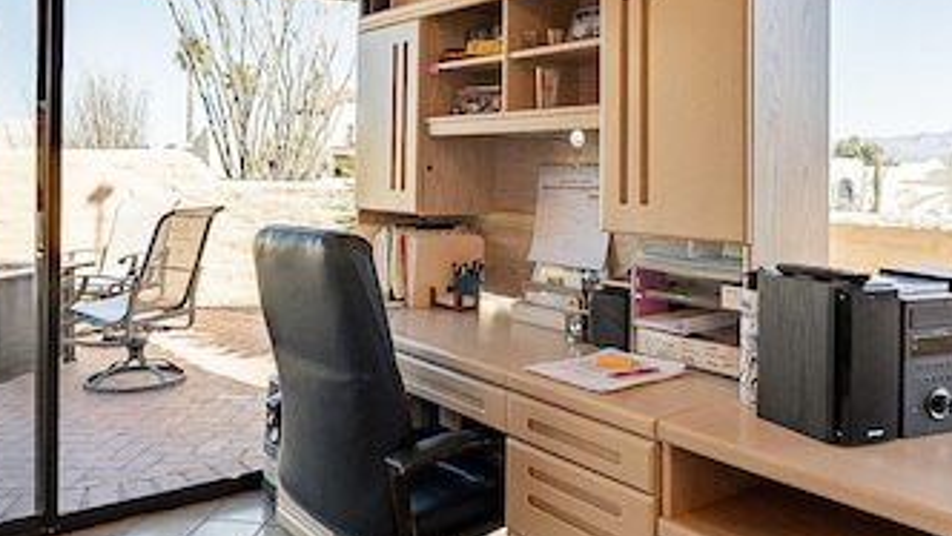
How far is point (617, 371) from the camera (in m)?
2.002
